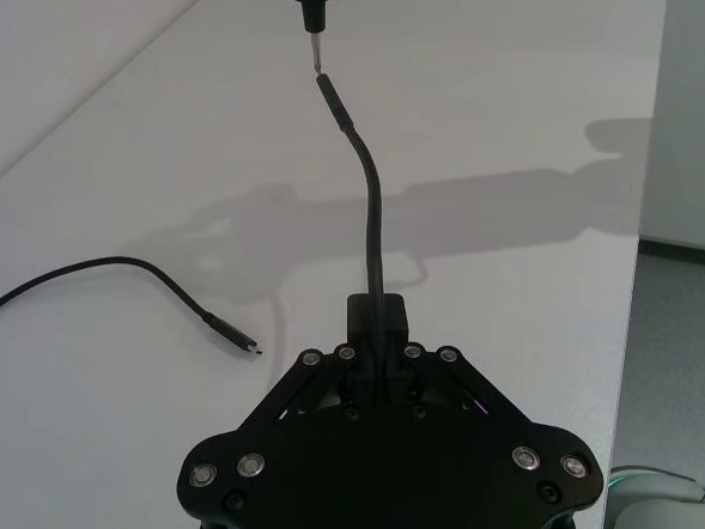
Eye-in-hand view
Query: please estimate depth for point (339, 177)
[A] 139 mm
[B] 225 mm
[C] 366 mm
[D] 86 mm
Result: [C] 366 mm
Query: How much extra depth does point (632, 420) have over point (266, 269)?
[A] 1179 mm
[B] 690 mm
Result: [B] 690 mm
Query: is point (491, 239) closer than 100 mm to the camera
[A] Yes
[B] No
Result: [B] No
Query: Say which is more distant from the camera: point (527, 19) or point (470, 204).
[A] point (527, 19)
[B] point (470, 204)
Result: [A] point (527, 19)
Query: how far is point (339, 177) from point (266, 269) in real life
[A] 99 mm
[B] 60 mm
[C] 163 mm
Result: [A] 99 mm
